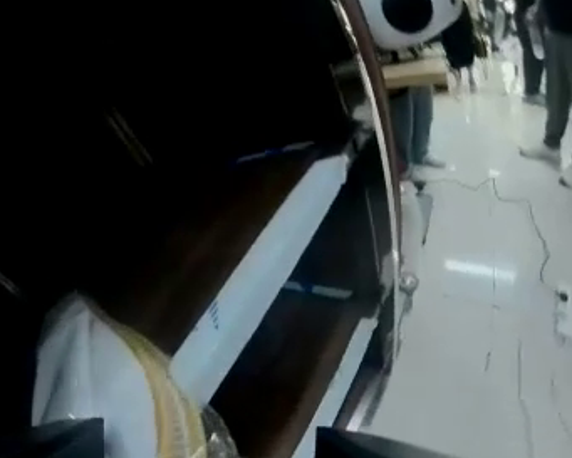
Question: Tell me the distance from the viewpoint to the surface at [405, 334]. Measure in m. Leave out the unit.
Answer: 0.771

Question: closer to camera: the surface at [368, 396] or the surface at [20, 296]?
Answer: surface at [20, 296]

Question: how far between the surface at [20, 296] and the surface at [436, 361]
Measure in m. Leave out the unit.
Answer: 1.040

Question: Which of the surface at [436, 406] or the surface at [436, 361] is the shorter distance from the camera?
Answer: surface at [436, 406]

Question: What's the z-distance of the surface at [384, 358] from the camera? Measure in m. Leave out the unit.
Answer: 0.557

Question: Estimate the distance between the camera and the surface at [257, 343]. Measure in m. Leave out the unit.
Answer: 0.435

